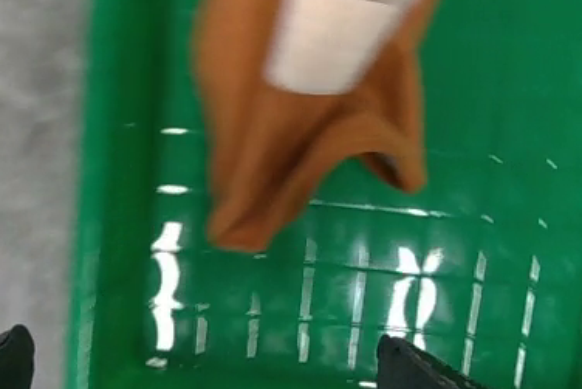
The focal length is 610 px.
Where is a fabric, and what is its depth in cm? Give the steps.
Position in the image: (279, 138)
Opposite edges: (193, 55), (420, 85)
Size in pixels = sqrt((420 - 193)**2 + (85 - 55)**2) = 229 px
Actual size ~ 9.4 cm
Distance = focal length * actual size / size in pixels = 610 * 9.4 / 229 = 25.0 cm
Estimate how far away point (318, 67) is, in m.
0.21
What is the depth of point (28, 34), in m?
0.28
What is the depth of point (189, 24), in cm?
27.3
